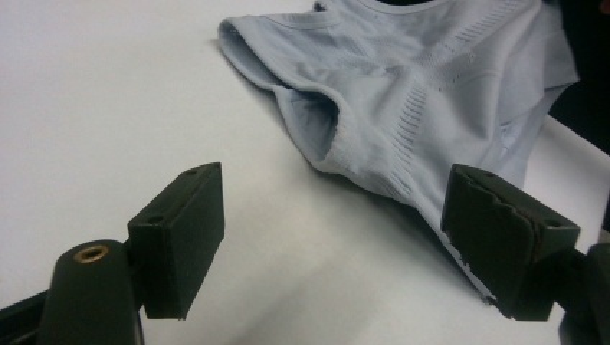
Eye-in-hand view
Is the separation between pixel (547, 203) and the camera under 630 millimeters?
yes
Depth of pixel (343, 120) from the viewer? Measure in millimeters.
218 millimeters
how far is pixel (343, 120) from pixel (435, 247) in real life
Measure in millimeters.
108 millimeters
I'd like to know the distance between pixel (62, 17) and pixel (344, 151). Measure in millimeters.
265 millimeters
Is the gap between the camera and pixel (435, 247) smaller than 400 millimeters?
yes
